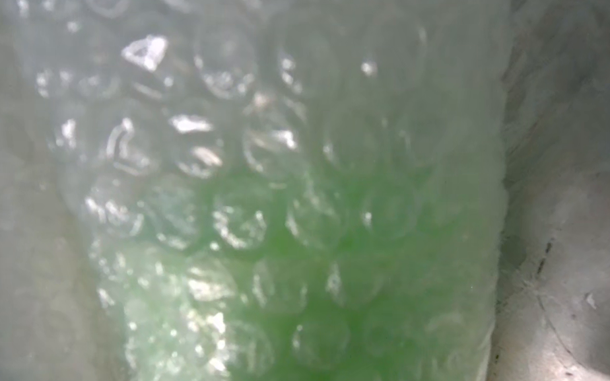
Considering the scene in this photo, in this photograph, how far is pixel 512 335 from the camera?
114mm

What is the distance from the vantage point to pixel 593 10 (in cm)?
9.5

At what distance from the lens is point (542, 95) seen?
4.06 inches

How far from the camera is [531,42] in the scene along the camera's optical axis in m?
0.104

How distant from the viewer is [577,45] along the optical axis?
0.097 m

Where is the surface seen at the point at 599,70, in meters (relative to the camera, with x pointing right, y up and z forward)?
(0.064, 0.024, 0.095)

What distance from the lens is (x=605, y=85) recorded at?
0.311 feet

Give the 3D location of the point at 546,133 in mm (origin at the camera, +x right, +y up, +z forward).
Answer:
(58, 12, 103)

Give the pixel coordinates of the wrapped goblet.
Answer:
(313,336)

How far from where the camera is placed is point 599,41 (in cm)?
9.5

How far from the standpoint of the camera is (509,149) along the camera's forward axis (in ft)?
0.358
